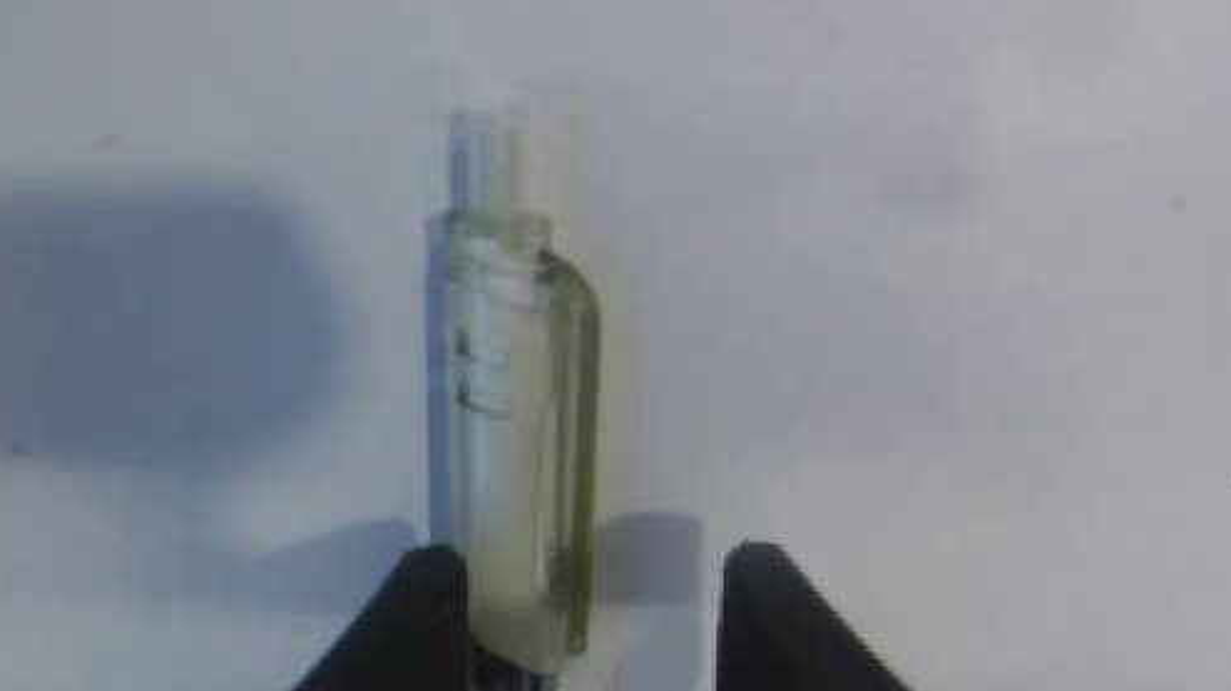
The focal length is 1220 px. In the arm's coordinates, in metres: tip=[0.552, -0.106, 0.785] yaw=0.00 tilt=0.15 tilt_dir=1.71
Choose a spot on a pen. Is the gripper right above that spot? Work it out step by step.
Pen: pixel (511, 453)
Going straight down, the gripper lands at: (594, 596)
Offset right in the image ≈ -0.008 m
Offset up in the image ≈ 0.017 m
Image right, in the arm's axes = (cos(yaw), sin(yaw)) = (cos(0.00), sin(0.00)) = (1.000, 0.000)
Image up, in the arm's axes = (-sin(yaw), cos(yaw)) = (0.000, 1.000)
Move = offset right × image right + offset up × image up = -0.008 × (1.000, 0.000) + 0.017 × (0.000, 1.000) = (-0.008, 0.017) m
Goal = tip + move = (0.552, -0.106) + (-0.008, 0.017) = (0.544, -0.089) m
Distance to move = √((-0.008)² + 0.017²) = 0.019 m
Lined up (within 0.02 m)? 0.019 < 0.02, so yes
